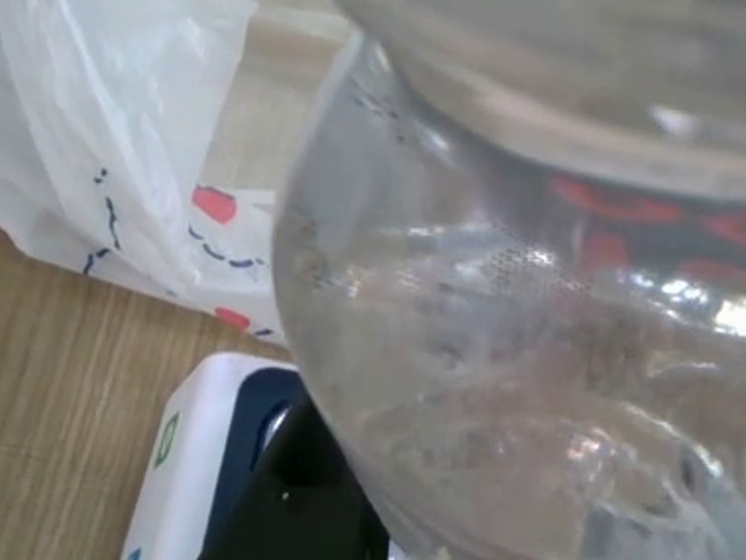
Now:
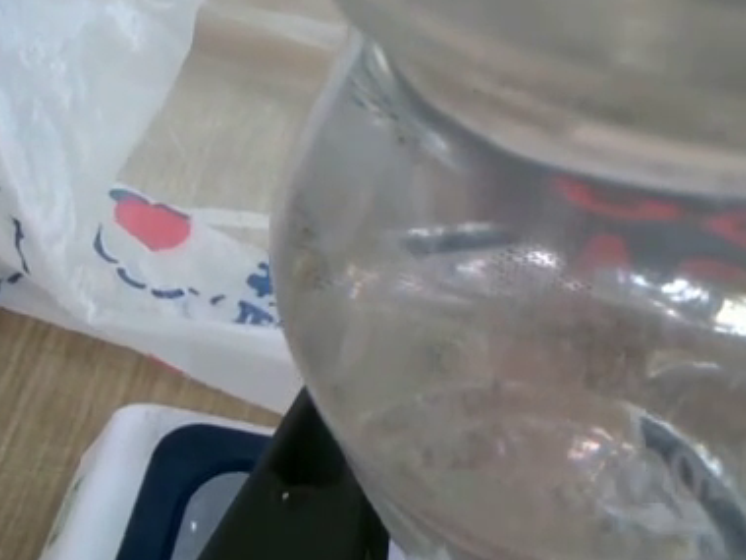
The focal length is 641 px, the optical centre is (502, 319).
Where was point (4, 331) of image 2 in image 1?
[95, 297]
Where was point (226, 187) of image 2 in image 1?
[263, 170]
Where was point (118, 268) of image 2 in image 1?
[204, 243]
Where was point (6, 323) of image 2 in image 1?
[96, 290]
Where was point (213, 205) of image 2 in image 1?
[252, 187]
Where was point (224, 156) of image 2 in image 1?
[259, 141]
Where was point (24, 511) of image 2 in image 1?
[127, 443]
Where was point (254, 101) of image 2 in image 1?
[282, 90]
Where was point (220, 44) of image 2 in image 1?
[253, 41]
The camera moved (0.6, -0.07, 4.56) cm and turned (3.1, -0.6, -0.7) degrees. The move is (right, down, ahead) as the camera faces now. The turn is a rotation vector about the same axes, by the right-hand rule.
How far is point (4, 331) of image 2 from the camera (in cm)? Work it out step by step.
In image 1: (95, 297)
Lens distortion: small
Corrected for the turn = (95, 297) rotated by (-3.1, 0.6, 0.7) degrees = (105, 327)
Shift in x = 105 - 4 = 101 px
Pixels from centre = 105 - 502 = -397 px
Depth = (focal length * move right - pixels from centre * move ahead) / shift = (641 * 0.6 - (-397) * 4.56) / 101 = (384.6 - (-1810.32)) / 101 = 2194.92 / 101 = 21.7 cm
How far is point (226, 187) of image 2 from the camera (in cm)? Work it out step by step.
In image 1: (263, 170)
Lens distortion: small
Corrected for the turn = (263, 170) rotated by (-3.1, 0.6, 0.7) degrees = (275, 204)
Shift in x = 275 - 226 = 49 px
Pixels from centre = 275 - 502 = -227 px
Depth = (focal length * move right - pixels from centre * move ahead) / shift = (641 * 0.6 - (-227) * 4.56) / 49 = (384.6 - (-1035.12)) / 49 = 1419.72 / 49 = 29.0 cm
